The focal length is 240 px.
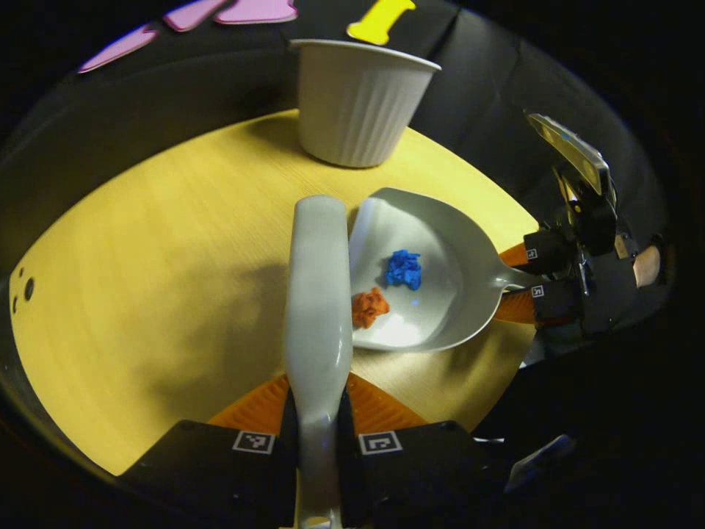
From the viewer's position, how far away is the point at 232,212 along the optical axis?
0.255 meters

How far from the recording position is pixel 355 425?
3.23 inches

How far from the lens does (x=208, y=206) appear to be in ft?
0.829

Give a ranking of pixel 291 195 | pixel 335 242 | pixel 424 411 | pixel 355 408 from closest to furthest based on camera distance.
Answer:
pixel 355 408, pixel 335 242, pixel 424 411, pixel 291 195

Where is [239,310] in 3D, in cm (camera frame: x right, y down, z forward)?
(-10.8, 5.1, 20.5)

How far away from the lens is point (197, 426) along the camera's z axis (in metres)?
0.056

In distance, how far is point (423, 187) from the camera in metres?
0.343

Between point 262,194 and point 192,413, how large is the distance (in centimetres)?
30.6

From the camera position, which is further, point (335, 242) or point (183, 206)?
point (183, 206)

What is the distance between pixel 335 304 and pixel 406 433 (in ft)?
0.263

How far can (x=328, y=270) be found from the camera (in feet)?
0.422

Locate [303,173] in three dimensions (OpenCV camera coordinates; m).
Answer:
(-0.066, -0.148, 0.308)

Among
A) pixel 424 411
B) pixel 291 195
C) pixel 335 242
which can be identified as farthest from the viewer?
pixel 291 195

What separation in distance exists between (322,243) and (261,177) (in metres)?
0.230

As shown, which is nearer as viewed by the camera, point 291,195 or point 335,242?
point 335,242

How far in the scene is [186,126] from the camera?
0.912ft

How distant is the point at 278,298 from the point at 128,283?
18.7 cm

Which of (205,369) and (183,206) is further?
(183,206)

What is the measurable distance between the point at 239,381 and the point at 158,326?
0.107m

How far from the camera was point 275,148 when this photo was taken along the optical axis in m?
0.329

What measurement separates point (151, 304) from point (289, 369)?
19.5 centimetres

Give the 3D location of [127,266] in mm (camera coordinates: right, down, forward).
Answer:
(-267, 1, 185)

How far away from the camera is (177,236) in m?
0.222
